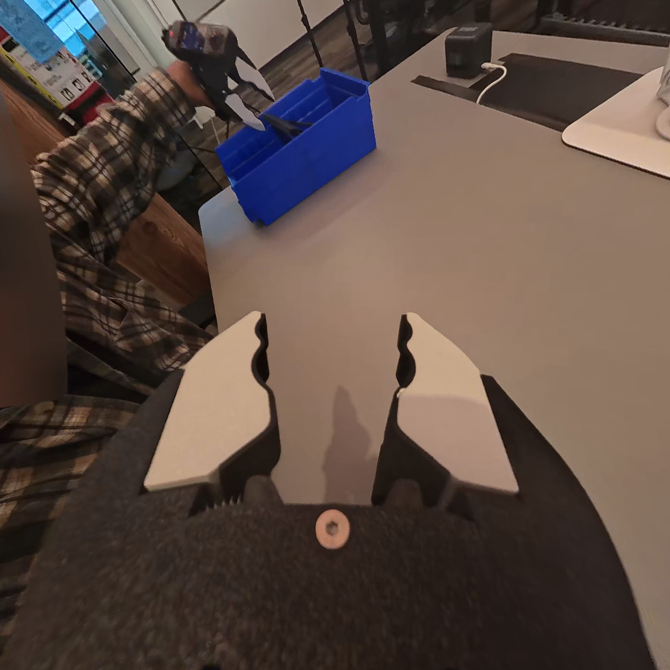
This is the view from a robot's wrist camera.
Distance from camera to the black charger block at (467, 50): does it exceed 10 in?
yes
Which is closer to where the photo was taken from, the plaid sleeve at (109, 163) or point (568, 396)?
point (568, 396)
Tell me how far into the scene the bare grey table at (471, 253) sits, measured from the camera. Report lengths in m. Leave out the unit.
0.349
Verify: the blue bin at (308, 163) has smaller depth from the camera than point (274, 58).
yes
